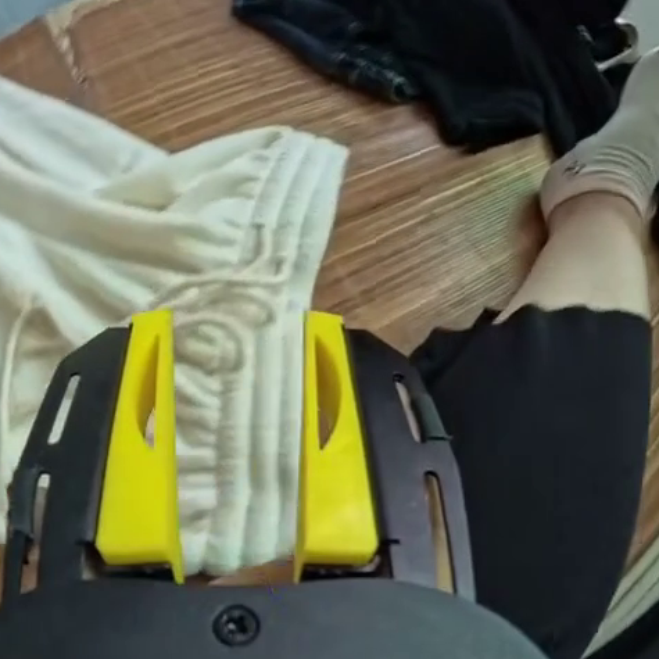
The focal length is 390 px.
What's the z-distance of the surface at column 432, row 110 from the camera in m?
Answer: Around 0.409 m.
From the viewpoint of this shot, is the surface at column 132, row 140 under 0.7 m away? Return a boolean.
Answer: True
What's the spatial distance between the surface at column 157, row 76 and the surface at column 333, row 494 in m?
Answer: Around 0.570 m.
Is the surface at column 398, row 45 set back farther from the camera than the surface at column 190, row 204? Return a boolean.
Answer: True
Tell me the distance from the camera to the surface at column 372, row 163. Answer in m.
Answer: Around 0.371 m.
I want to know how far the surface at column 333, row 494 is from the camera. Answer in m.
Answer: Around 0.070 m.
